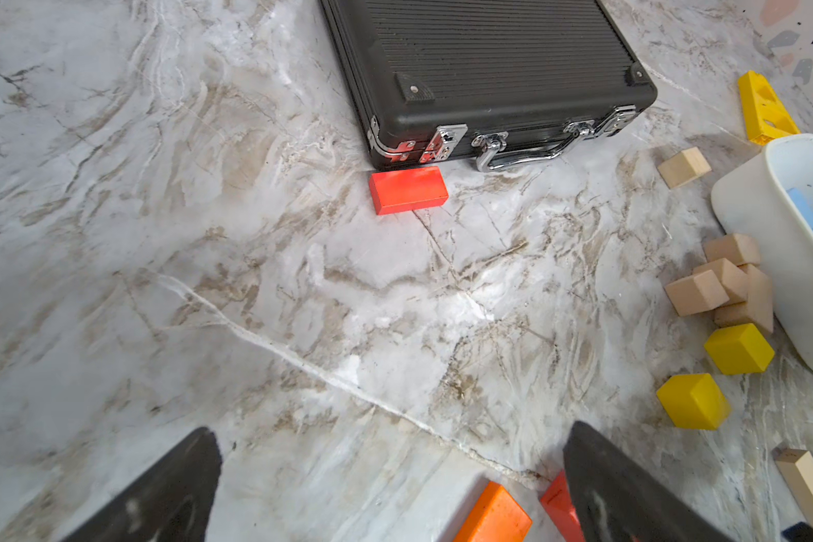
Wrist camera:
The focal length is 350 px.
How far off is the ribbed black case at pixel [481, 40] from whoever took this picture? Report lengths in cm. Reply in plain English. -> The depth of the ribbed black case at pixel [481, 40] is 29.6 centimetres.
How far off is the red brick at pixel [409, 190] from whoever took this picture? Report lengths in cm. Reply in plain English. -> The depth of the red brick at pixel [409, 190] is 28.0 centimetres.
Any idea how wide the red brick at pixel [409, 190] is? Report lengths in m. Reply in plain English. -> Side to side, the width of the red brick at pixel [409, 190] is about 0.032 metres.
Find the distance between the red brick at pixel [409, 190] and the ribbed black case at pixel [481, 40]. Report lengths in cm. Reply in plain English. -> A string stretched from the red brick at pixel [409, 190] to the ribbed black case at pixel [481, 40] would measure 13.8 centimetres.
